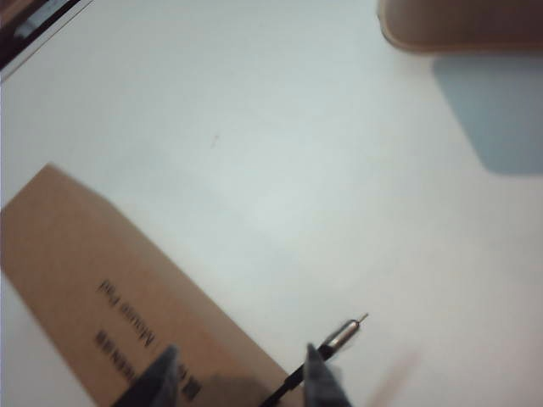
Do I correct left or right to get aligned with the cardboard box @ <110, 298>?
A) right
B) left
B
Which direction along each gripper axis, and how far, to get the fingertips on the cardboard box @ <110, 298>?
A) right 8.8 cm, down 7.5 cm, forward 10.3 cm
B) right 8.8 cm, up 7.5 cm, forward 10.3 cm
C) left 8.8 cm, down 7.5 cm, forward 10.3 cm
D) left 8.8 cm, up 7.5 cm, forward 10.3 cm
C
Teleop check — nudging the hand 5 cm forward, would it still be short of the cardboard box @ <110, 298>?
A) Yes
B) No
A
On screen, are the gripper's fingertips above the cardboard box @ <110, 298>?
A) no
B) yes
A
